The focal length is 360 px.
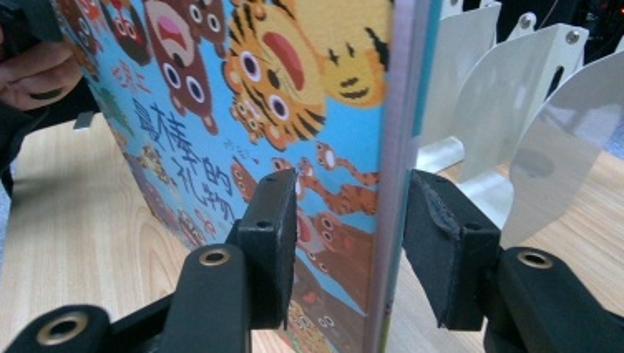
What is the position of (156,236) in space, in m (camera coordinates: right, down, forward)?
(-0.149, 0.058, 0.347)

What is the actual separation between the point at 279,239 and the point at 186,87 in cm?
11.4

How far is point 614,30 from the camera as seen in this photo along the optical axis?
1541 mm

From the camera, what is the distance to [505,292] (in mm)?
69

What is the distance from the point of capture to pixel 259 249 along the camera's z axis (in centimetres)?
7.2

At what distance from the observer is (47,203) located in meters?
0.396

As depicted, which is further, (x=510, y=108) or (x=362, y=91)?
(x=510, y=108)

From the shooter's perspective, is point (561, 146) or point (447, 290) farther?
point (561, 146)

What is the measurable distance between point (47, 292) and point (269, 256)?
32.9 centimetres

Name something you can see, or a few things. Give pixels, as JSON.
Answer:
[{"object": "cover", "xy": [297, 91]}]

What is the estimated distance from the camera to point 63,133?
511mm

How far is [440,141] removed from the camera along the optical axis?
0.428 metres

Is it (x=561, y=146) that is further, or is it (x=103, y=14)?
(x=561, y=146)

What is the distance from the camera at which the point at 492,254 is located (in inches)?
2.96

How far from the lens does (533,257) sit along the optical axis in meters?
0.071

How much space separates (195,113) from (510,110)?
0.892ft

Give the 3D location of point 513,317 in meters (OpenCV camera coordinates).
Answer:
(0.037, 0.026, 0.065)

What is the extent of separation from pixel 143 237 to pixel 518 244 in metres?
0.342
